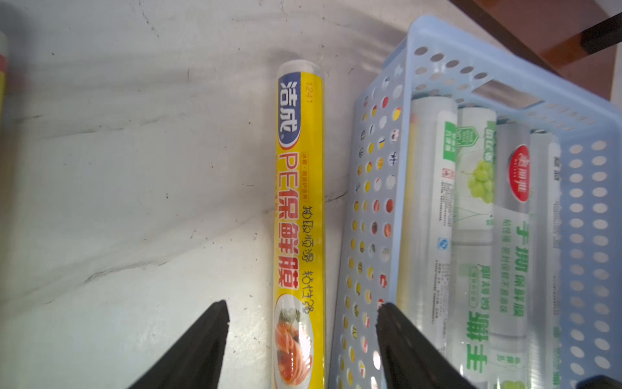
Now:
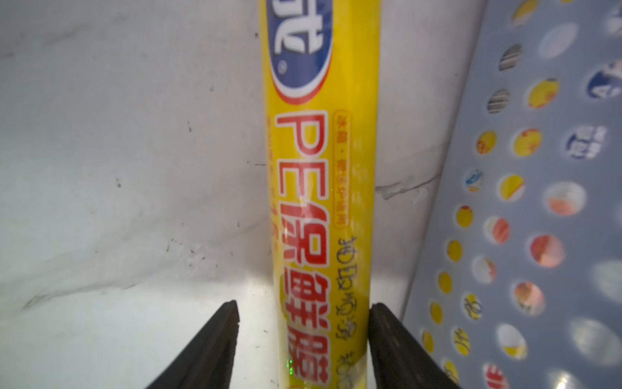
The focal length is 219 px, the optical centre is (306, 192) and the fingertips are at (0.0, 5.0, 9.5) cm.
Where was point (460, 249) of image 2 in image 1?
[356, 222]
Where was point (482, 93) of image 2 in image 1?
[357, 150]
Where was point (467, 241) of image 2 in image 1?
[358, 218]
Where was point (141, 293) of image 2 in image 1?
[169, 268]
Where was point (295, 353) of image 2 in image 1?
[282, 271]
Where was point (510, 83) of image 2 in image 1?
[364, 145]
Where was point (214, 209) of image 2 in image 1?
[222, 211]
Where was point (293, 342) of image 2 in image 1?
[281, 265]
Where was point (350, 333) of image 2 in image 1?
[310, 259]
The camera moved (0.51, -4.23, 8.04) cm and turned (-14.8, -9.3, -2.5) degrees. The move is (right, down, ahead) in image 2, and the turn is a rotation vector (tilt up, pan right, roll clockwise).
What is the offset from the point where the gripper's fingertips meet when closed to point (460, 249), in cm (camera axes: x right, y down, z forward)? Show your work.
Same point in image 1: (356, 222)
Lens distortion: small
With the camera's turn undone = (356, 222) rotated by (14.8, 9.3, 2.5) degrees = (395, 168)
Disparity in y = 168 - 249 = -81 px
Pixels from centre = 168 - 192 = -24 px
Depth = (focal length · move down - pixels from centre · move ahead) / disparity = (219 · (-4.23) - (-24) · 8.04) / (-81) = (-926.37 - (-192.96)) / (-81) = -733.41 / (-81) = 9.1 cm
Right of the camera ≈ 6.4 cm
Down from the camera ≈ 2.2 cm
From the fingertips = (right, down, depth) - fingertips = (6.4, 2.2, 9.1) - (0.0, 5.0, 9.5) = (6.4, -2.8, -0.4) cm
Between the fingers? no
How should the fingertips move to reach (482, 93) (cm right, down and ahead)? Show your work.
Same point in image 1: (357, 150)
Lens distortion: small
With the camera's turn undone = (357, 150) rotated by (14.8, 9.3, 2.5) degrees = (407, 86)
Disparity in x = 407 - 482 = -75 px
Pixels from centre = 407 - 306 = 101 px
Depth = (focal length · move right - pixels from centre · move ahead) / disparity = (219 · 0.51 - 101 · 8.04) / (-75) = (111.69 - 812.04) / (-75) = -700.35 / (-75) = 9.3 cm
Right of the camera ≈ 7.5 cm
Down from the camera ≈ -3.9 cm
From the fingertips = (right, down, depth) - fingertips = (7.5, -3.9, 9.3) - (0.0, 5.0, 9.5) = (7.5, -8.9, -0.2) cm
Between the fingers? no
